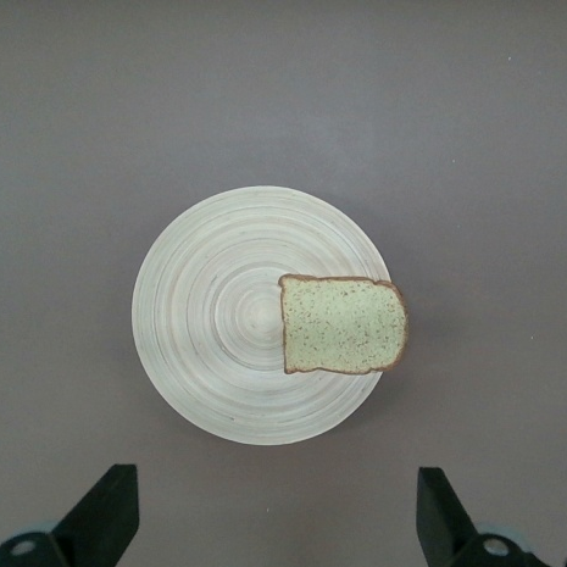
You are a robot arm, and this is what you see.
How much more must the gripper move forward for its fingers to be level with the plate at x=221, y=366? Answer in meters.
0.401
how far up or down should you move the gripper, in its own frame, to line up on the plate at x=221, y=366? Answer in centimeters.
down by 5.6
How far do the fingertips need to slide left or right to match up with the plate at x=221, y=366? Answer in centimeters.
left by 9.7
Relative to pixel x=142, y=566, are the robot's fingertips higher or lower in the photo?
higher
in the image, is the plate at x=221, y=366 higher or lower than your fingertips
higher
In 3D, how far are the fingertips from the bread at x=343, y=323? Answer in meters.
0.370
